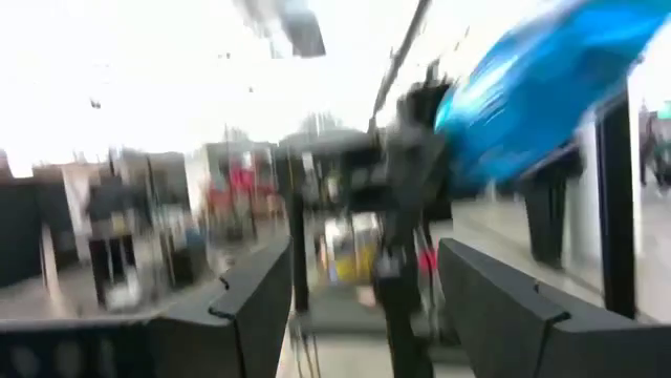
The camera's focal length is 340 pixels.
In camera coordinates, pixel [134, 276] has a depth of 401 centimeters.
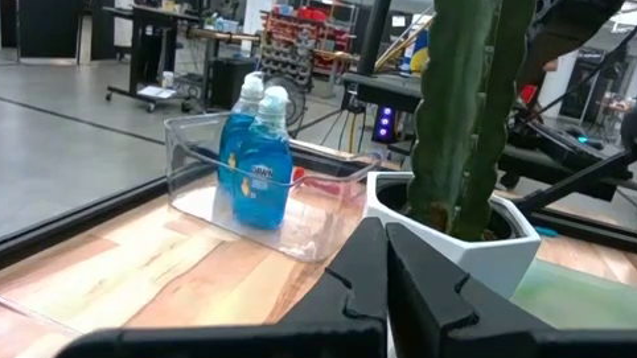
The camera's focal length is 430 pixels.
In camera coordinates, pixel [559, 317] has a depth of 42 centimeters.
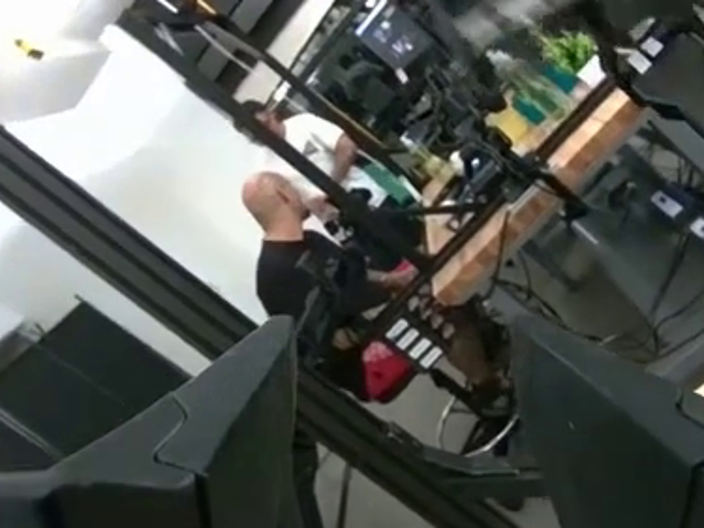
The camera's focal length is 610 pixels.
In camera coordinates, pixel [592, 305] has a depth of 210 centimeters.
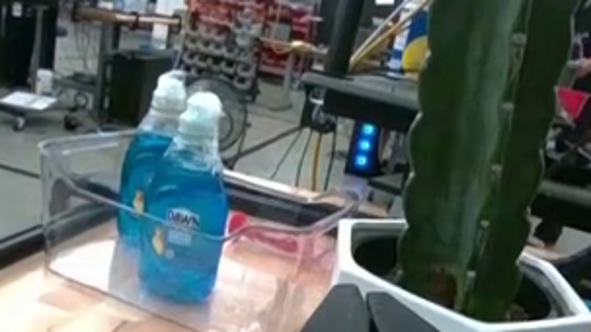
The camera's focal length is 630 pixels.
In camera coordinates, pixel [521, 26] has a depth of 27 centimeters.
